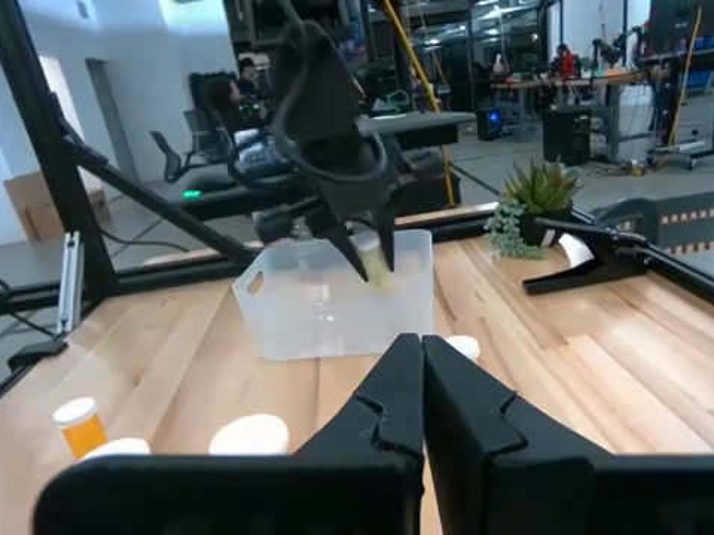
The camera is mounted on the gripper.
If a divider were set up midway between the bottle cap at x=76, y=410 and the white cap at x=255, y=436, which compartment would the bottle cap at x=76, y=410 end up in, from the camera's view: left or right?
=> Left.
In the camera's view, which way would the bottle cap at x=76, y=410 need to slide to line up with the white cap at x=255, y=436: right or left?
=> Right.
